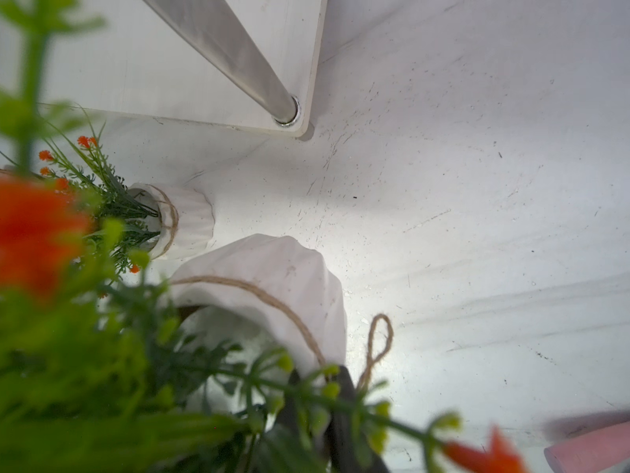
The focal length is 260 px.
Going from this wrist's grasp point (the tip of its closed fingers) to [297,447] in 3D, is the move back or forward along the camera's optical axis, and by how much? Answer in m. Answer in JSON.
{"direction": "back", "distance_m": 0.028}

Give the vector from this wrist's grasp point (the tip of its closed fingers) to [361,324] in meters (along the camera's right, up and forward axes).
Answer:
(0.055, -0.050, 0.226)

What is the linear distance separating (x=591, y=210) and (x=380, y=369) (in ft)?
0.875

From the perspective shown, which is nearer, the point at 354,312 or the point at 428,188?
the point at 428,188

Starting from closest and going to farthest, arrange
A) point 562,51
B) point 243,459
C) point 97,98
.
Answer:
point 243,459, point 562,51, point 97,98

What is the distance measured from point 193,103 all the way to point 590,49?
0.407 metres

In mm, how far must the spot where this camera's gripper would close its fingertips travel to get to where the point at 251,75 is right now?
184

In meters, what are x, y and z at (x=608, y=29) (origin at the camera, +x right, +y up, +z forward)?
(0.282, 0.185, 0.248)

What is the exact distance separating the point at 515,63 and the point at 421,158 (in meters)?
0.125

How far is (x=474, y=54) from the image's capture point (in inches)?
10.92

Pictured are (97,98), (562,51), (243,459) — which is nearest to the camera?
(243,459)

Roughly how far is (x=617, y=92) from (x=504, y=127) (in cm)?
9.7

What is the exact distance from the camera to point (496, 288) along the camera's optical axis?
28.3 cm

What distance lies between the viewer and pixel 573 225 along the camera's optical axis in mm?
262

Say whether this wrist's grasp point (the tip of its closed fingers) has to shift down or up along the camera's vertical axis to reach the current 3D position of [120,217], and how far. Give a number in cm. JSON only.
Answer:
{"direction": "up", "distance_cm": 6.6}

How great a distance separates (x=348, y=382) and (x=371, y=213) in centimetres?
24.5

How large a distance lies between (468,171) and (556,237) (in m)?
0.106

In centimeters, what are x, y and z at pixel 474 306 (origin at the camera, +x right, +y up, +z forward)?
(17.4, -7.1, 28.9)

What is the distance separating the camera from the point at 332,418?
78 mm

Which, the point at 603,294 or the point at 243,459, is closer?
the point at 243,459

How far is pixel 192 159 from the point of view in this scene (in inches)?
14.72

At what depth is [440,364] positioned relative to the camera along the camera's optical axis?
0.301 m

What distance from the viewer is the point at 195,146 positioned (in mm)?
372

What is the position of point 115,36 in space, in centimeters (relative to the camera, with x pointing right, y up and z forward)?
(-24.2, 22.7, 31.9)

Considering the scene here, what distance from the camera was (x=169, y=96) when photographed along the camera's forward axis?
30.3cm

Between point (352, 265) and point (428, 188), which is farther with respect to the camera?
point (352, 265)

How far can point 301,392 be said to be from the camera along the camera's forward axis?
0.273ft
